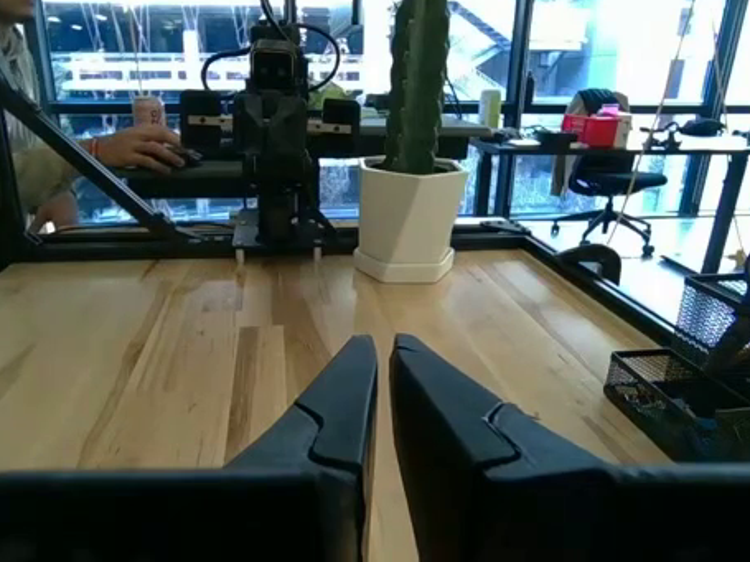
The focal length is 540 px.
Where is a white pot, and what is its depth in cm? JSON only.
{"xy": [409, 201], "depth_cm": 62.1}
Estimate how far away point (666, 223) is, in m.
3.850
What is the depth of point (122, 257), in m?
0.735
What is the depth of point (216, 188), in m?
1.047
